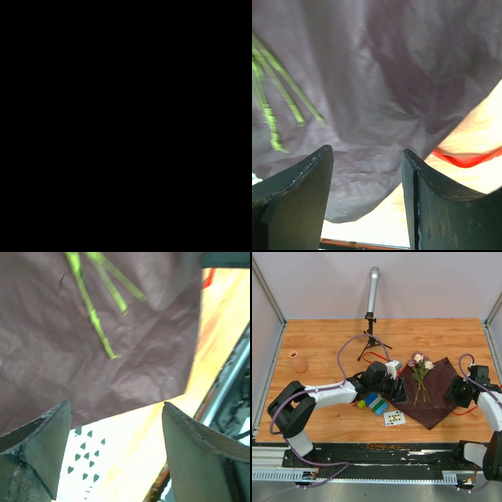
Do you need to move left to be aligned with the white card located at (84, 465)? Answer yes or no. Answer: Yes
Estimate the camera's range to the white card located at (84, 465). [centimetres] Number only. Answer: 22.8
